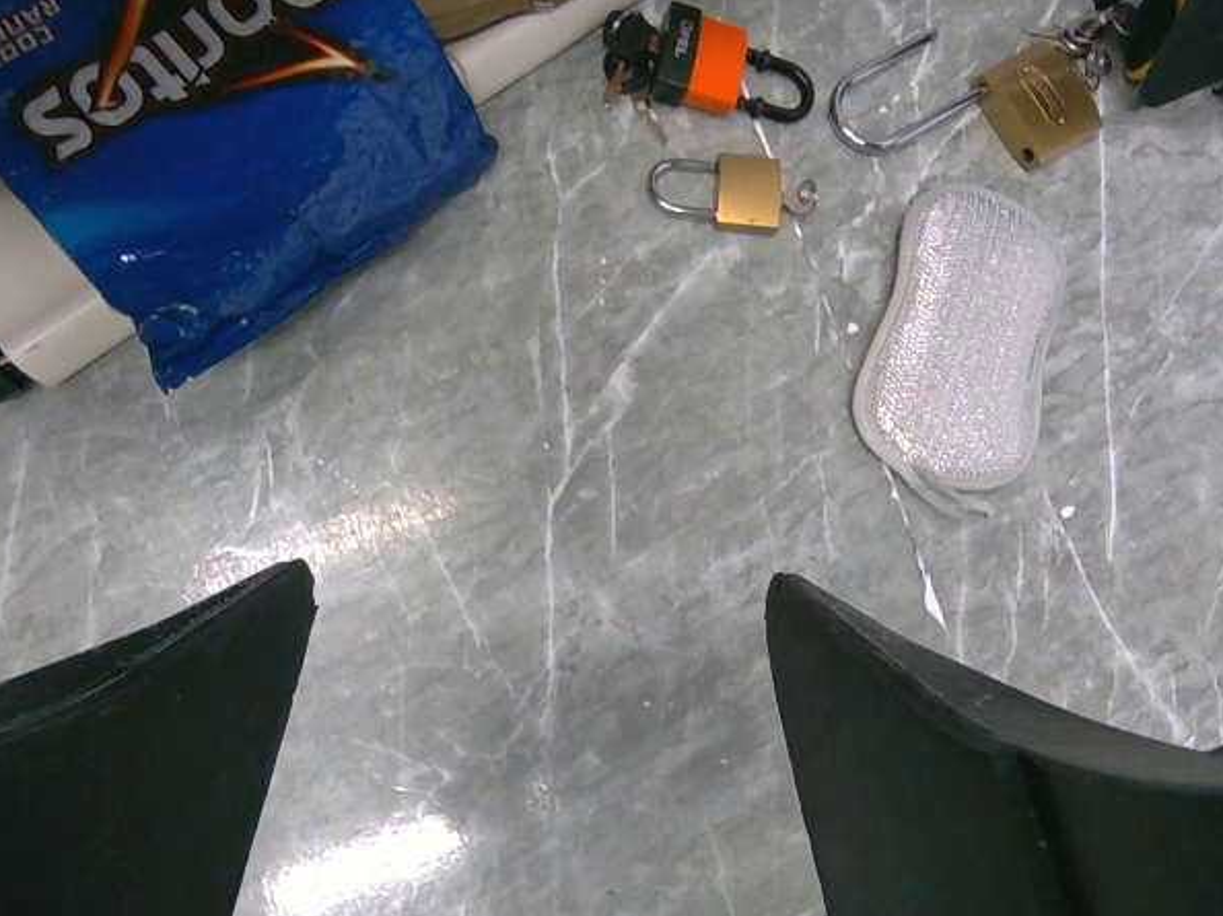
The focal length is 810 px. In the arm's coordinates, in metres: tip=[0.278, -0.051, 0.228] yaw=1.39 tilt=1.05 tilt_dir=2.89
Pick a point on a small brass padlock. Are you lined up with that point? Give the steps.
Small brass padlock: pixel (748, 180)
Going straight down, the gripper lands at: (502, 612)
Error right in the image ≈ 0.113 m
Error up in the image ≈ 0.208 m
Image right, in the arm's axes = (cos(yaw), sin(yaw)) = (cos(1.39), sin(1.39)) = (0.180, 0.984)
Image up, in the arm's axes = (-sin(yaw), cos(yaw)) = (-0.984, 0.180)
Move = error right · image right + error up · image up = 0.113 · (0.180, 0.984) + 0.208 · (-0.984, 0.180) = (-0.184, 0.149) m
Goal = tip + move = (0.278, -0.051) + (-0.184, 0.149) = (0.094, 0.098) m
Distance to move = √((-0.184)² + 0.149²) = 0.237 m
Lined up (within 0.02 m)? 0.237 ≥ 0.02, so no
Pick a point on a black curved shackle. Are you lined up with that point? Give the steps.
Black curved shackle: pixel (758, 56)
Going straight down, the gripper lands at: (502, 612)
Error right in the image ≈ 0.121 m
Error up in the image ≈ 0.278 m
Image right, in the arm's axes = (cos(yaw), sin(yaw)) = (cos(1.39), sin(1.39)) = (0.180, 0.984)
Image up, in the arm's axes = (-sin(yaw), cos(yaw)) = (-0.984, 0.180)
Move = error right · image right + error up · image up = 0.121 · (0.180, 0.984) + 0.278 · (-0.984, 0.180) = (-0.252, 0.169) m
Goal = tip + move = (0.278, -0.051) + (-0.252, 0.169) = (0.026, 0.118) m
Distance to move = √((-0.252)² + 0.169²) = 0.303 m
Lined up (within 0.02 m)? 0.303 ≥ 0.02, so no
